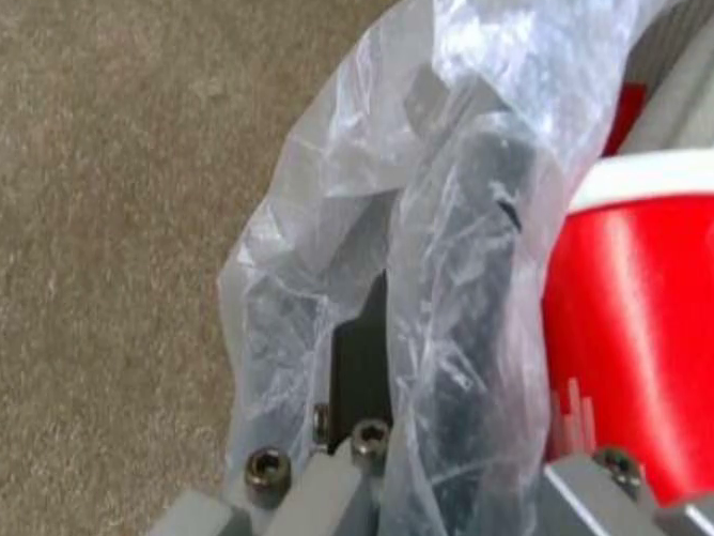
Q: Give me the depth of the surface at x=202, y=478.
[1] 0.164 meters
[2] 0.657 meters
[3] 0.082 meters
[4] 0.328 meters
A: 4
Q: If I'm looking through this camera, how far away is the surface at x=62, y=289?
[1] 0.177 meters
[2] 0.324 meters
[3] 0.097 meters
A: 2
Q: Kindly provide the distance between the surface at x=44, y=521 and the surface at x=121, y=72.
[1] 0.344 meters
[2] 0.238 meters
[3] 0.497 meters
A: 2
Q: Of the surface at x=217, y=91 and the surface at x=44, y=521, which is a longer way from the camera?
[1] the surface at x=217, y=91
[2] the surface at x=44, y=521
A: 1
